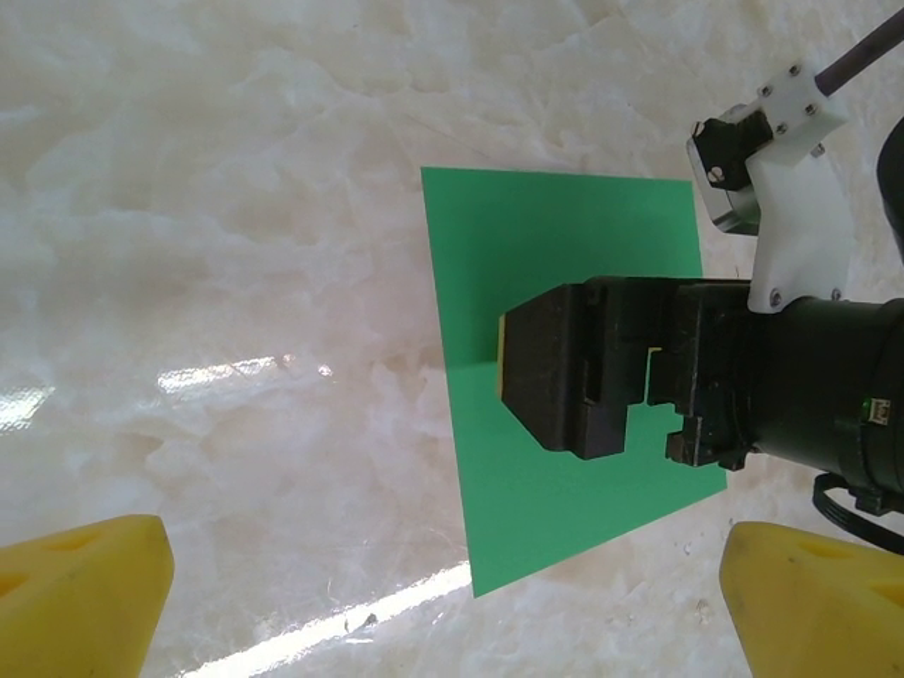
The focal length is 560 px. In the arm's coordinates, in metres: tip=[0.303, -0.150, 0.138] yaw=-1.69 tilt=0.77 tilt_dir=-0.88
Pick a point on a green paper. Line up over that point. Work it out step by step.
Green paper: at (513, 233)
Spot straight below the gripper: (251, 460)
Offset right in the picture: about 0.116 m
Offset up in the picture: about 0.099 m
Picture right, in the arm's axes = (cos(yaw), sin(yaw)) = (cos(-1.69), sin(-1.69)) = (-0.119, -0.993)
Picture up, in the arm's axes = (-sin(yaw), cos(yaw)) = (0.993, -0.119)
Move = offset right * picture right + offset up * picture up = 0.116 * (-0.119, -0.993) + 0.099 * (0.993, -0.119) = (0.085, -0.127) m
Target = tip + move = (0.303, -0.150) + (0.085, -0.127) = (0.388, -0.277) m
Distance to move = sqrt(0.085^2 + (-0.127)^2) = 0.153 m
Lined up before moving (within 0.02 m)? 0.153 >= 0.02, so no
